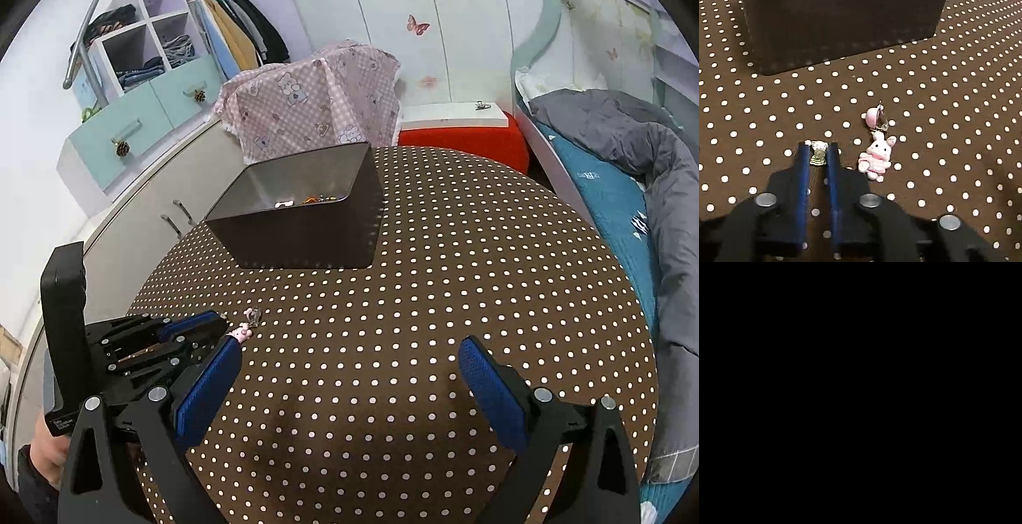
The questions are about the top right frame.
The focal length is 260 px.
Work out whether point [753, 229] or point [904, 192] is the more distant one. point [904, 192]
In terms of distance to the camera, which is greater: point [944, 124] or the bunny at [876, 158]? point [944, 124]
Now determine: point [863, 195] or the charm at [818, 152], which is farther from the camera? charm at [818, 152]
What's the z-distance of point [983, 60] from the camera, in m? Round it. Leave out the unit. 0.19
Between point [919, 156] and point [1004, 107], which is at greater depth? point [1004, 107]
